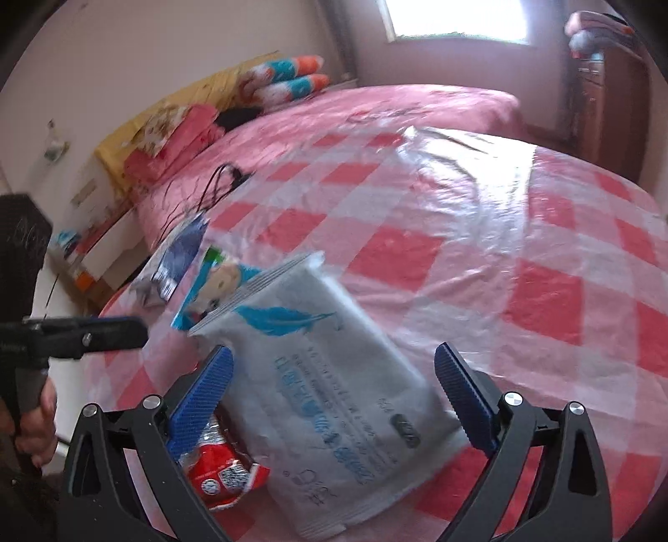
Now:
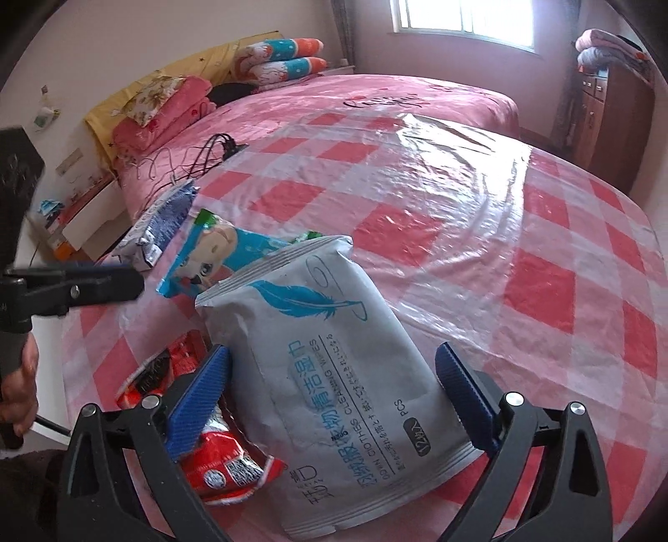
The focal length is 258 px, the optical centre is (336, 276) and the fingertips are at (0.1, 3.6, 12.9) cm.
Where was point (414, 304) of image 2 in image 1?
[413, 329]
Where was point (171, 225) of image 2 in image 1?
[183, 258]
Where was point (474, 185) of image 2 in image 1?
[475, 196]
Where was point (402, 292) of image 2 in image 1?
[401, 317]
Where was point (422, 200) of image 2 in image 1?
[422, 218]
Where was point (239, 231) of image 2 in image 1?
[243, 267]
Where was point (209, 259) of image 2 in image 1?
[217, 295]
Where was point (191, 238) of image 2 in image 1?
[201, 275]
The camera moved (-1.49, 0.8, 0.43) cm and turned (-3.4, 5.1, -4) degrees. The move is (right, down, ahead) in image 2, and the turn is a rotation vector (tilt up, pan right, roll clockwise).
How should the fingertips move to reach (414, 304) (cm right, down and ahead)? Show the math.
Same point in image 1: (413, 329)
Lens distortion: small
Without the rotation = (413, 329) rotated by (3.4, -5.1, 4) degrees = (385, 317)
Disparity in x = 385 − 414 = -29 px
Pixels from centre = 385 − 336 = 49 px
Depth = (focal length × move right − pixels from centre × move ahead) / disparity = (258 × (-1.49) − 49 × 0.43) / (-29) = (-384.42 − 21.07) / (-29) = -405.49 / (-29) = 14.0 cm
Right of the camera ≈ 4.4 cm
Down from the camera ≈ 1.6 cm
From the fingertips = (right, down, depth) − fingertips = (4.4, 1.6, 14.0) − (0.1, 3.6, 12.9) = (4.3, -2.0, 1.1) cm
If I closed now, would that point be between the fingertips? no
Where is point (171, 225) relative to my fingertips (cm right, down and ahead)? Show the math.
Same point in image 1: (183, 258)
Lens distortion: too large to triangulate
Depth ≈ 22.7 cm
Right of the camera ≈ -17.4 cm
Down from the camera ≈ -5.4 cm
From the fingertips = (right, down, depth) − fingertips = (-17.4, -5.4, 22.7) − (0.1, 3.6, 12.9) = (-17.5, -9.0, 9.8) cm
If I closed now, would that point be between the fingertips? no
